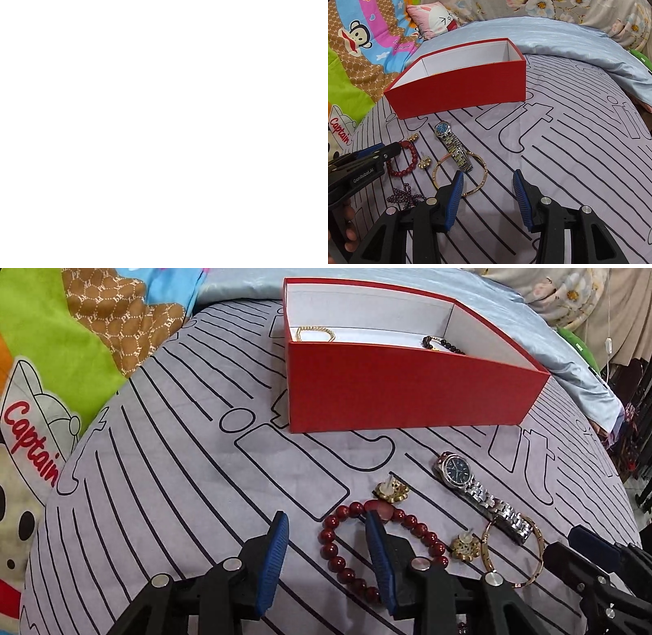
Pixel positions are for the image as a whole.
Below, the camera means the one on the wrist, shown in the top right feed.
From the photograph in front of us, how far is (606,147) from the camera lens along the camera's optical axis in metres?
0.13

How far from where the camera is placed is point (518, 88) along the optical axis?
0.629ft

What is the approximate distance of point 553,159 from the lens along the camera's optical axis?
0.14 meters

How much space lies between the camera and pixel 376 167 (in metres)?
0.12

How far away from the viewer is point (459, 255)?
88mm

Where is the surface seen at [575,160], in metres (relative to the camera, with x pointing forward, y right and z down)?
(0.133, 0.094, 0.030)

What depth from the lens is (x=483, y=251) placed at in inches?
3.52

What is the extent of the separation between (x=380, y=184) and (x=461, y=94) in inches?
6.95

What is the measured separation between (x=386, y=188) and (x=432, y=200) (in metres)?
0.12

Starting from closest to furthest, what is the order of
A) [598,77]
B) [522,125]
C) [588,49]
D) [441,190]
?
[441,190]
[522,125]
[598,77]
[588,49]

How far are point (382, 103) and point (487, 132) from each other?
32.3 centimetres

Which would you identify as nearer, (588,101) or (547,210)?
(547,210)

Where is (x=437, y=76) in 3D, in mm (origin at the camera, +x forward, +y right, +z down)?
(171, -70, -75)

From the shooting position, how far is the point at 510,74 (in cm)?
17.6

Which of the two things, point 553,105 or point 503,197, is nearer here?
point 503,197

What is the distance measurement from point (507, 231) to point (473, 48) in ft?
1.17

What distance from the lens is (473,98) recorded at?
20.4cm
